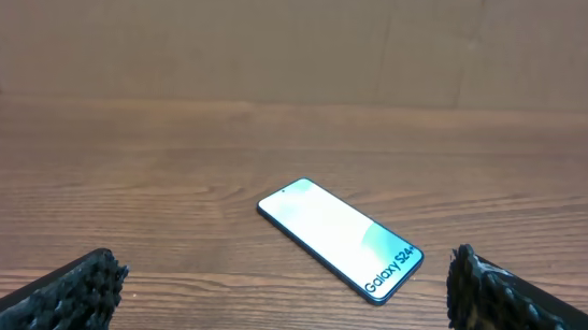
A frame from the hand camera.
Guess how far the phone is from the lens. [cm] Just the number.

31.5

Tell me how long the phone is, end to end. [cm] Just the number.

15.4

